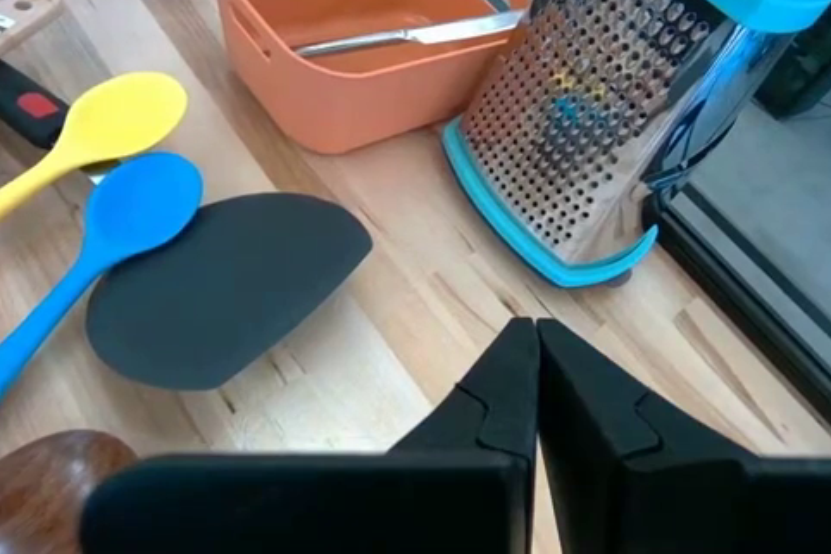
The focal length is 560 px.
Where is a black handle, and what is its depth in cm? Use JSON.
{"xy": [6, 90], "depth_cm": 28.3}
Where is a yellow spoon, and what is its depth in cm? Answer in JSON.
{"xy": [124, 114], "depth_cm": 28.9}
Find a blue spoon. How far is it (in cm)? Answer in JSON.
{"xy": [143, 202], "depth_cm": 27.8}
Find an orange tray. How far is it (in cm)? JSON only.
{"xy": [342, 99], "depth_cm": 31.4}
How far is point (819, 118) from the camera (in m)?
2.699
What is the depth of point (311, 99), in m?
0.316
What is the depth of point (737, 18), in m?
0.231
